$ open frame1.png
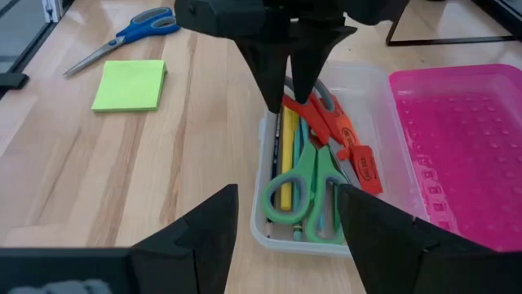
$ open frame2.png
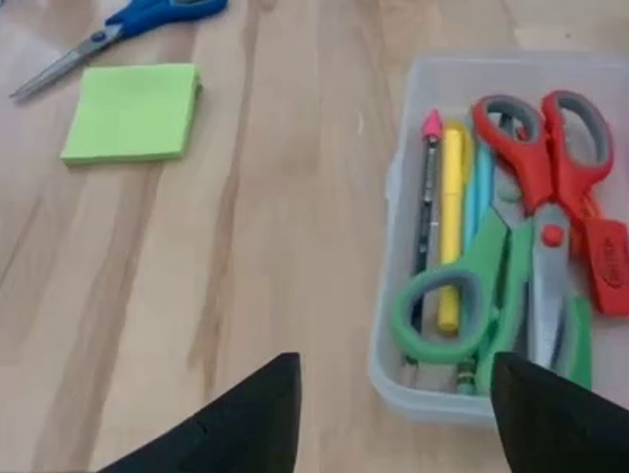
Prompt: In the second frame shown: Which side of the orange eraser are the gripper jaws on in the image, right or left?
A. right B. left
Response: B. left

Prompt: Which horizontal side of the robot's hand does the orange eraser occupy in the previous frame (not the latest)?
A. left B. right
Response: B. right

